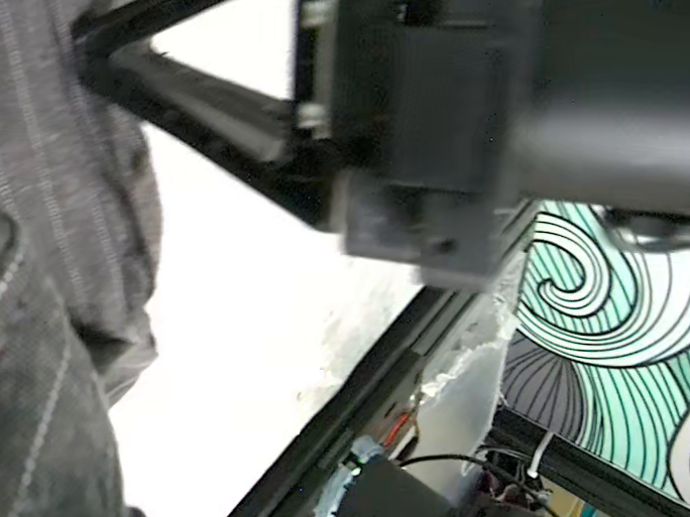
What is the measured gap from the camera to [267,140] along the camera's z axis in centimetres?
15.6

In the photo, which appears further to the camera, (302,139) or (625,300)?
(625,300)

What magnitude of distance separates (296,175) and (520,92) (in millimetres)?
49

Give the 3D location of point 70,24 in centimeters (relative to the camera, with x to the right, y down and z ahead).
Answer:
(-6.6, -5.4, 15.6)

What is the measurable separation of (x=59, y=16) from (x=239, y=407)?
0.757 ft

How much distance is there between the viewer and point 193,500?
0.341 metres

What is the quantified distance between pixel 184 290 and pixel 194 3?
0.470ft

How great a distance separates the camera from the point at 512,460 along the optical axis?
83.2cm

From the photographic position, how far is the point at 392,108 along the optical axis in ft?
0.424

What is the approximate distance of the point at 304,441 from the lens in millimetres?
438

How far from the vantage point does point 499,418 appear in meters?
0.837

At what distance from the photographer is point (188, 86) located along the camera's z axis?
165 millimetres

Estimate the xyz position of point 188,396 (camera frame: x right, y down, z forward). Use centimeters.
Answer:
(-6.8, 5.6, 30.2)

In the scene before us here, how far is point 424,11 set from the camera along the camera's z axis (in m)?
0.132

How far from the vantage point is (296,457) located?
431 mm

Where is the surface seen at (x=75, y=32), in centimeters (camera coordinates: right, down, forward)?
(-6.6, -5.3, 15.8)

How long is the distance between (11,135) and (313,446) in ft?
1.057

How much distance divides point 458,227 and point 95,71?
0.294ft

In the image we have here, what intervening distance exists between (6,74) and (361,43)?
0.258ft
